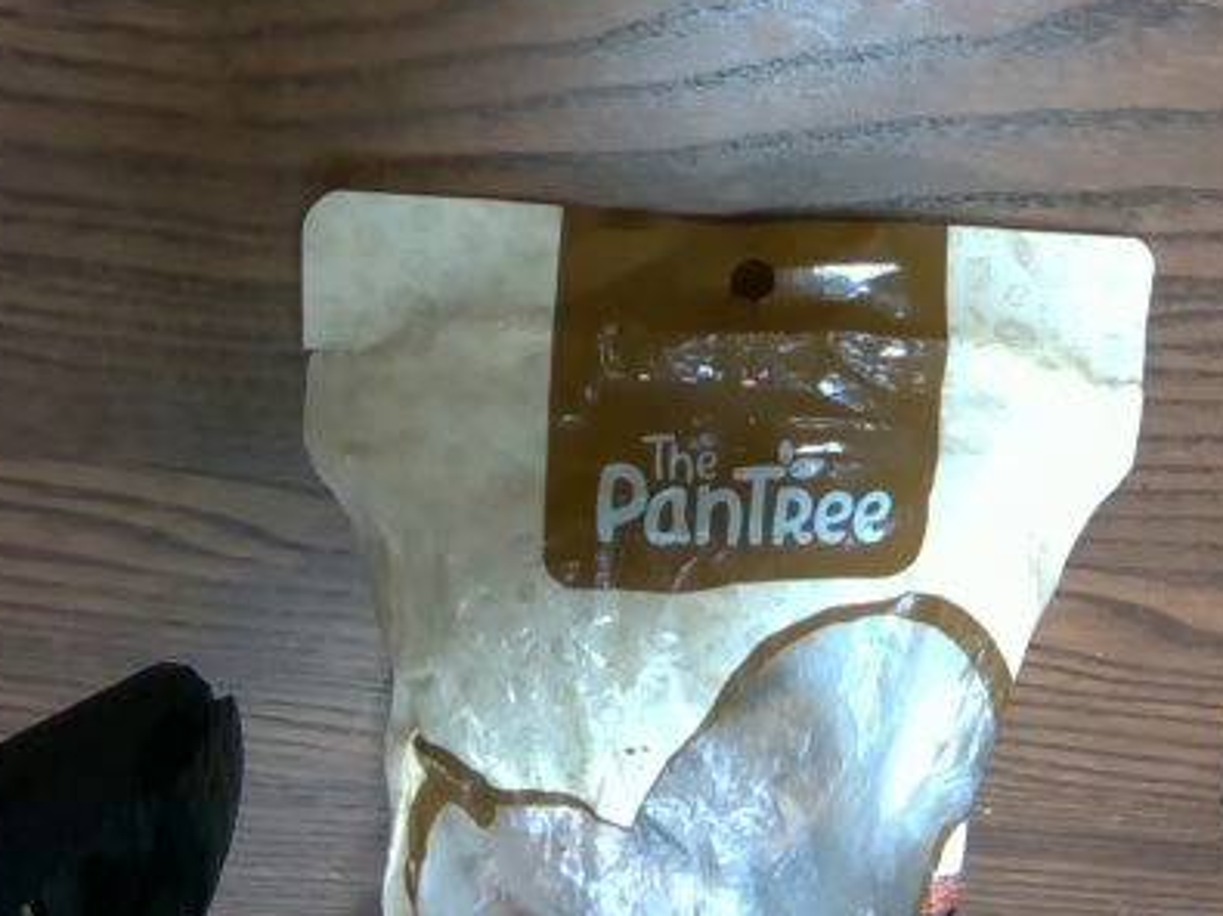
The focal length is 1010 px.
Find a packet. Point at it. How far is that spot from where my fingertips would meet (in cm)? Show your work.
Where the fingertips would meet: at (691, 725), depth ≈ 9.5 cm
Packet: at (719, 450), depth ≈ 17.3 cm
Forward = object depth - fingertip depth = 17.3 - 9.5 = 7.8 cm
Right of the fingertips ≈ 0.4 cm
Down from the fingertips ≈ -2.0 cm
Total distance = √(forward² + right² + down²) = √(7.8² + 0.4² + (-2.0)²) = 8.1 cm
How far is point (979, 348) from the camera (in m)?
0.18
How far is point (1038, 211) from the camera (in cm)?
19.5
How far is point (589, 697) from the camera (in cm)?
18.0
